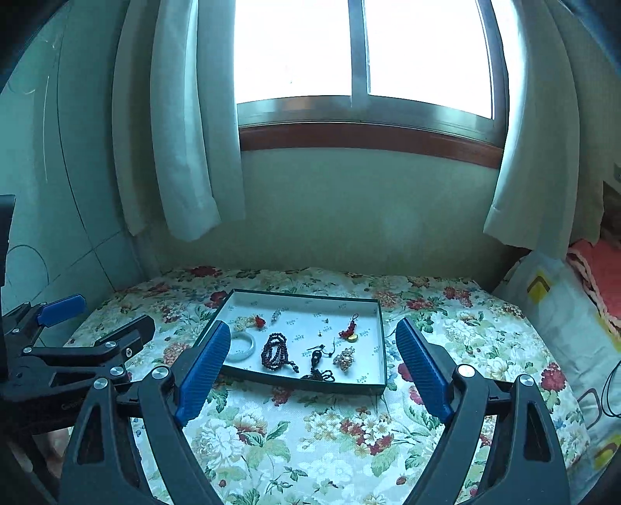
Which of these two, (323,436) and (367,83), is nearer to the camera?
(323,436)

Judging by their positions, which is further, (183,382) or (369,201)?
(369,201)

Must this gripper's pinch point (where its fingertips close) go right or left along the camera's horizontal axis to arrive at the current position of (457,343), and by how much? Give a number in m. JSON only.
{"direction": "right", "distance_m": 0.287}

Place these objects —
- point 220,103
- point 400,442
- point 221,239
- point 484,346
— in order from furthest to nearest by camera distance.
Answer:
point 221,239
point 220,103
point 484,346
point 400,442

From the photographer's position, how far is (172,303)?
52.5 cm

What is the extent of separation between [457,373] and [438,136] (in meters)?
0.664

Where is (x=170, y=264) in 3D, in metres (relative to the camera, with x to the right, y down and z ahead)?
(-0.552, 0.016, 0.809)

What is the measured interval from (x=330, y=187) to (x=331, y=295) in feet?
0.964

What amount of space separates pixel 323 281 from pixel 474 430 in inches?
22.49

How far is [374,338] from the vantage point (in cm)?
42.7

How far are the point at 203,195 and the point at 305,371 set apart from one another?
1.469 feet

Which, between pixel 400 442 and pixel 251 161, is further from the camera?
pixel 251 161

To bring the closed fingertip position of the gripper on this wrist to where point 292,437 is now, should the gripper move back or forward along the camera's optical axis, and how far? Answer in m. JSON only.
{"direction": "forward", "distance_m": 0.132}

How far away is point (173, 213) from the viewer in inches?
19.16

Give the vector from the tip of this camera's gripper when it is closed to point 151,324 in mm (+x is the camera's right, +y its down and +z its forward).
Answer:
(-111, 7, 1)

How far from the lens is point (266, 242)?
731 millimetres

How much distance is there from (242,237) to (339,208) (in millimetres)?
314

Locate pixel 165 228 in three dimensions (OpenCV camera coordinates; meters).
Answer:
(-0.537, -0.114, 0.746)

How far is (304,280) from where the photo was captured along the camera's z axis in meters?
0.621

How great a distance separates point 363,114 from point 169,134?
54.8 centimetres

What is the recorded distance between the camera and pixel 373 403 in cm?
30.8

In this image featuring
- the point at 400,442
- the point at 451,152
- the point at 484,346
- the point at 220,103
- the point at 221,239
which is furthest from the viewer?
the point at 221,239

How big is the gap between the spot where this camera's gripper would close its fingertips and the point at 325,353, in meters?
0.296

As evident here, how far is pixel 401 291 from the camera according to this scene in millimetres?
591

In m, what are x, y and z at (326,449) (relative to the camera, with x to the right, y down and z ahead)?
(0.017, 0.253, 0.244)

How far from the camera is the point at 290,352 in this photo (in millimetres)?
406

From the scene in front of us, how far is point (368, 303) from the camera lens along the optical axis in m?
0.484
